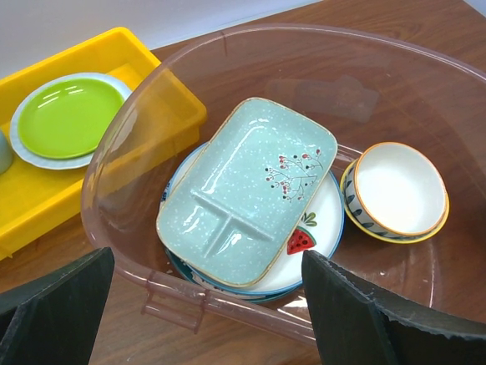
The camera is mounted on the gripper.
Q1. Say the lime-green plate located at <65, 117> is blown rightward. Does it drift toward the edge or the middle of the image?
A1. The middle

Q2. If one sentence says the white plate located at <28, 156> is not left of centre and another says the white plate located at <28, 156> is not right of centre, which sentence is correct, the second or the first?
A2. The second

